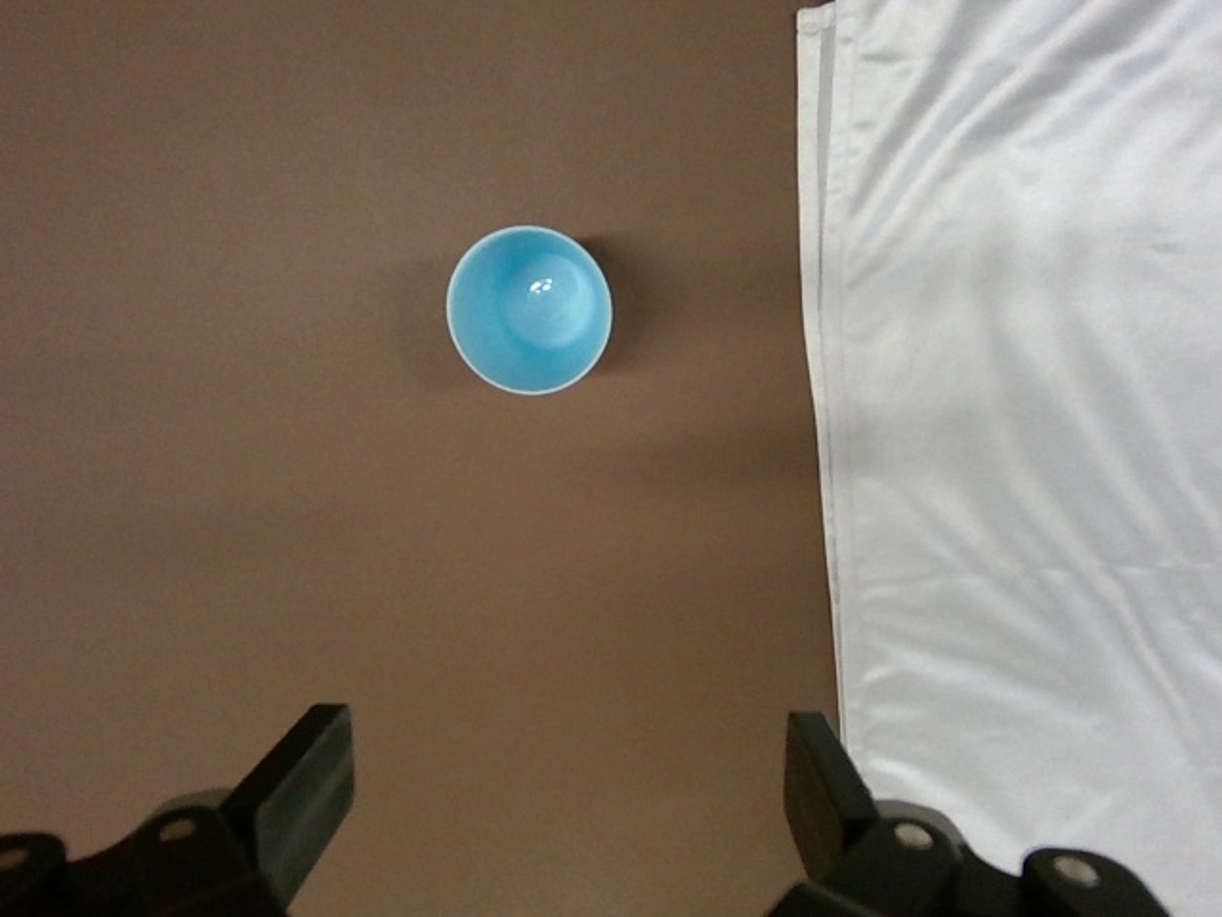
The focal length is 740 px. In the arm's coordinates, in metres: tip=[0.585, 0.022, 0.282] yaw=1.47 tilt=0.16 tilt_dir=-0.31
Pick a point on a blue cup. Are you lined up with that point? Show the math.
Blue cup: pixel (527, 300)
Where the gripper would land: (614, 453)
Offset right in the picture ~ -0.047 m
Offset up in the picture ~ 0.091 m
Picture right, in the arm's axes = (cos(yaw), sin(yaw)) = (cos(1.47), sin(1.47)) = (0.101, 0.995)
Picture up, in the arm's axes = (-sin(yaw), cos(yaw)) = (-0.995, 0.101)
Move = offset right * picture right + offset up * picture up = -0.047 * (0.101, 0.995) + 0.091 * (-0.995, 0.101) = (-0.095, -0.038) m
Target = tip + move = (0.585, 0.022) + (-0.095, -0.038) = (0.490, -0.016) m
Length of the move = sqrt((-0.095)**2 + (-0.038)**2) = 0.102 m
Lined up (within 0.02 m)? 0.102 >= 0.02, so no
